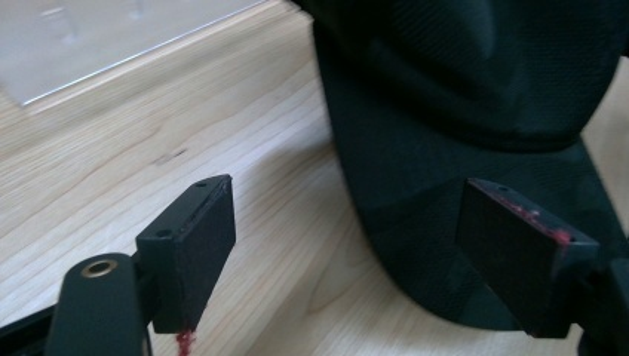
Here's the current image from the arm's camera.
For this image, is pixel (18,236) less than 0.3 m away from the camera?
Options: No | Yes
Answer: Yes
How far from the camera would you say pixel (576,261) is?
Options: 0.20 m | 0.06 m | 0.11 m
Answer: 0.06 m
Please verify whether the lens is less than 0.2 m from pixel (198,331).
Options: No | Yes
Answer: Yes
